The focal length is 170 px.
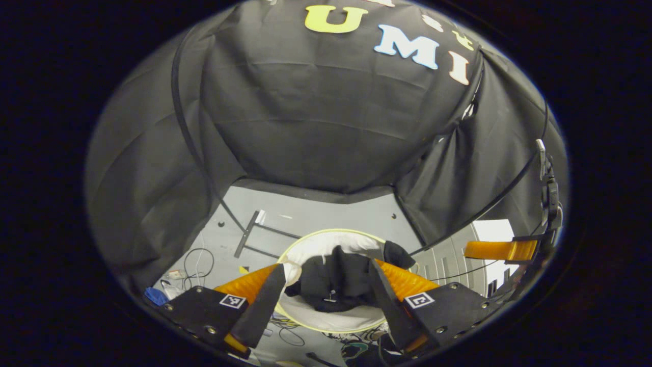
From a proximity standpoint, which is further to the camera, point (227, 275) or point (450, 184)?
point (450, 184)

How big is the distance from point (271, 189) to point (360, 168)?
1.955 feet

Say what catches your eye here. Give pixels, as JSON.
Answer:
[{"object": "clothes", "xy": [338, 278]}, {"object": "laundry hamper", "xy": [305, 243]}]

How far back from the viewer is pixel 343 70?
0.592 m

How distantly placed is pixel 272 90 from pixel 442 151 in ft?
3.999

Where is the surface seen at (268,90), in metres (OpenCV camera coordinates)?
(-0.281, -0.518, 0.631)

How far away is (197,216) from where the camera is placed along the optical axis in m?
0.701

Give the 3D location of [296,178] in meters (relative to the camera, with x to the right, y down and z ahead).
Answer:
(-0.192, -0.046, 1.047)

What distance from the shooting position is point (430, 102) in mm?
645

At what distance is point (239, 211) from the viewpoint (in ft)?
2.836

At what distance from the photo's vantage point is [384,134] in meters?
0.823

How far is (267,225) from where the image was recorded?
0.843m

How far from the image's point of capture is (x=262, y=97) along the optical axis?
2.133ft

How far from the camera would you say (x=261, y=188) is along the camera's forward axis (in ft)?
3.289

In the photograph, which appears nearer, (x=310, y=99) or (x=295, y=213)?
(x=310, y=99)

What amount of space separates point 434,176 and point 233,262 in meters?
1.462

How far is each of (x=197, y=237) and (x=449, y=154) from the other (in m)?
1.782
